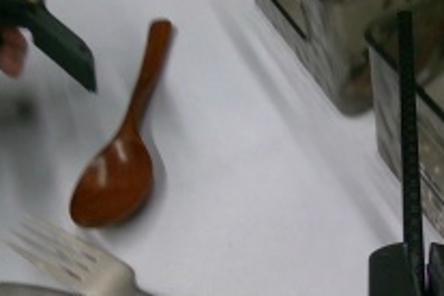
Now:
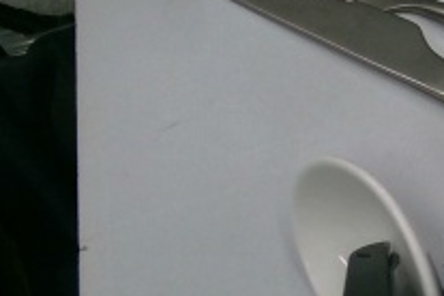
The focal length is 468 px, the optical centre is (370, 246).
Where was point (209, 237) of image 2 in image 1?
out of view
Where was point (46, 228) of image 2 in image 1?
out of view
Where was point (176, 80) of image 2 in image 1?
out of view
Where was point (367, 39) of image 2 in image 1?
out of view
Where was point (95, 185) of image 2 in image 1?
out of view
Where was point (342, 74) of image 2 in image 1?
out of view
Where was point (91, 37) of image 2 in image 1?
out of view
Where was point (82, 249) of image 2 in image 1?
out of view
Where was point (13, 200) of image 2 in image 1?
out of view
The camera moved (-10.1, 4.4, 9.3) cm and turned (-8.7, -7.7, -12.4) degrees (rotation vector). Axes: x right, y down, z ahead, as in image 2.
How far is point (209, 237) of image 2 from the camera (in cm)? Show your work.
In image 1: out of view, so can't triangulate
Depth ≈ 13.0 cm
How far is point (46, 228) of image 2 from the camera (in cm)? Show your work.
In image 1: out of view, so can't triangulate
Depth ≈ 20.5 cm
